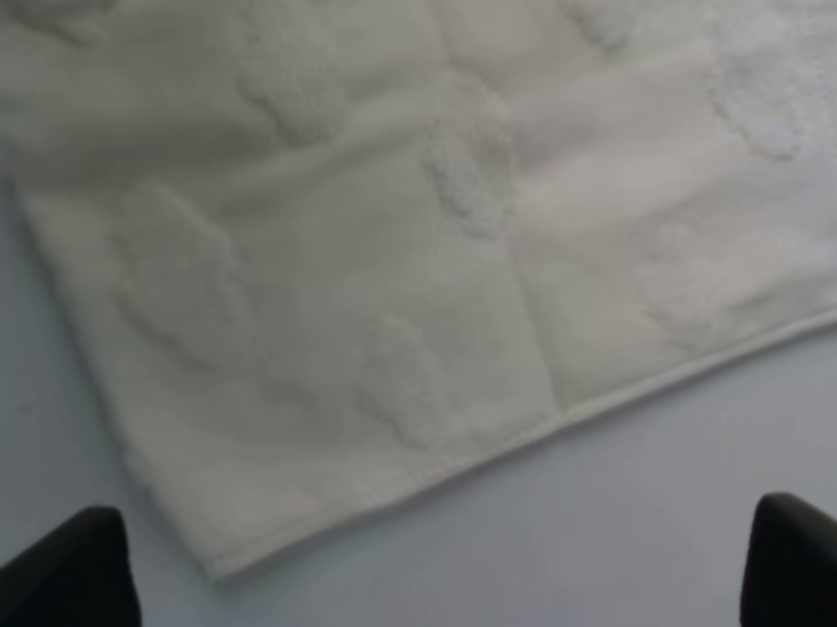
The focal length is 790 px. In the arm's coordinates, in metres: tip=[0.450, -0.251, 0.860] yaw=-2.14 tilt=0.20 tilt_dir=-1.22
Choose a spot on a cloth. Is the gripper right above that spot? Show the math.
Cloth: at (368, 244)
Spot straight below the gripper: (367, 326)
Offset right in the picture ≈ 0.000 m
Offset up in the picture ≈ 0.024 m
Picture right, in the arm's axes = (cos(yaw), sin(yaw)) = (cos(-2.14), sin(-2.14)) = (-0.539, -0.842)
Picture up, in the arm's axes = (-sin(yaw), cos(yaw)) = (0.842, -0.539)
Move = offset right × picture right + offset up × picture up = 0.000 × (-0.539, -0.842) + 0.024 × (0.842, -0.539) = (0.020, -0.013) m
Target = tip + move = (0.450, -0.251) + (0.020, -0.013) = (0.470, -0.264) m
Length of the move = √(0.020² + (-0.013)²) = 0.024 m
Lined up (within 0.02 m)? 0.024 ≥ 0.02, so no
